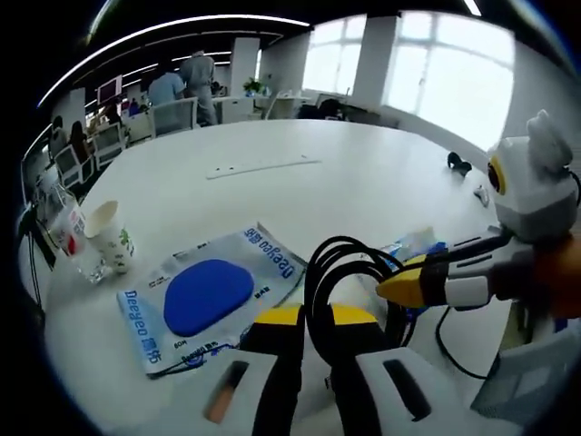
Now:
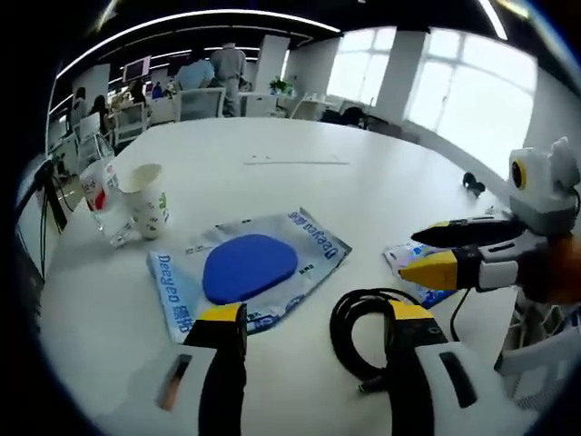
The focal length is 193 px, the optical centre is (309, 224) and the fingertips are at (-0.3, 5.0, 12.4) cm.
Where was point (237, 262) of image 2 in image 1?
[194, 291]
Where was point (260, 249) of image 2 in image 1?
[216, 275]
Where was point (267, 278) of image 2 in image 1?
[223, 305]
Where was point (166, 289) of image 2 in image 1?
[135, 324]
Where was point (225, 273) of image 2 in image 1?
[184, 304]
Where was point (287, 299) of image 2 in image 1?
[242, 327]
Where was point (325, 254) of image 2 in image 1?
[282, 274]
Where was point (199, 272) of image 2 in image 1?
[160, 304]
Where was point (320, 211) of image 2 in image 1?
[286, 219]
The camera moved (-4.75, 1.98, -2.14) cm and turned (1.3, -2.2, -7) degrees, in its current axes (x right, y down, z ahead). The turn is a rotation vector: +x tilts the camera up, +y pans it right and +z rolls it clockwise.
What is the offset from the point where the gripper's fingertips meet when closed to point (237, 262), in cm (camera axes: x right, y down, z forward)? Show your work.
Same point in image 1: (194, 291)
Lens distortion: too large to triangulate
Depth ≈ 19.3 cm
Right of the camera ≈ -7.7 cm
Down from the camera ≈ 4.0 cm
From the fingertips = (right, down, depth) − fingertips = (-7.7, 4.0, 19.3) − (-0.3, 5.0, 12.4) = (-7.4, -1.0, 6.9) cm
Is that point where the fingertips would close? no
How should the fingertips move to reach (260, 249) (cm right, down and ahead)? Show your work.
Same point in image 1: (216, 275)
Lens distortion: too large to triangulate
Depth ≈ 21.4 cm
Right of the camera = (x − centre x) × depth / focal length = (260 − 309) × 21.4 / 193 = -5.4 cm
Down from the camera = (y − centre y) × depth / focal length = (249 − 224) × 21.4 / 193 = 2.8 cm
From the fingertips = (right, down, depth) − fingertips = (-5.4, 2.8, 21.4) − (-0.3, 5.0, 12.4) = (-5.1, -2.2, 9.0) cm
Is that point where the fingertips would close? no
